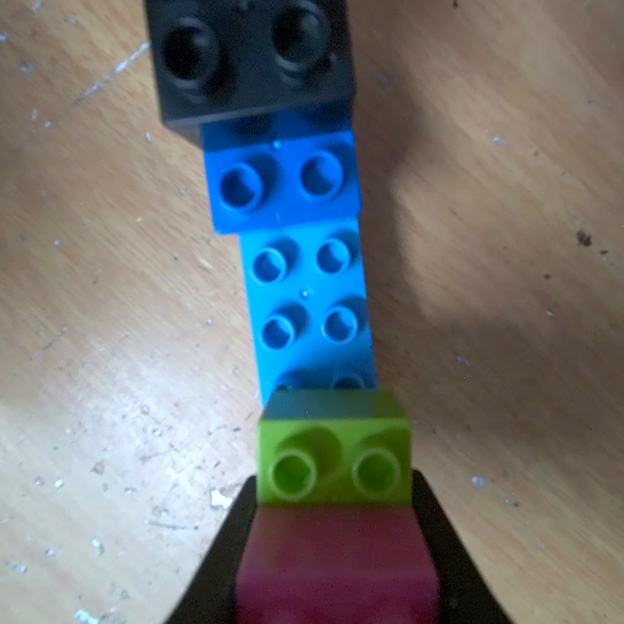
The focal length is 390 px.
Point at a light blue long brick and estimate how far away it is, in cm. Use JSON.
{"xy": [309, 302], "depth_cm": 8.9}
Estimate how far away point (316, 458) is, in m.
0.071
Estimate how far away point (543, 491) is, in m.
0.123
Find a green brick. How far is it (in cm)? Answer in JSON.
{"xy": [337, 458], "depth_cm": 7.1}
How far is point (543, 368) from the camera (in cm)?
12.0
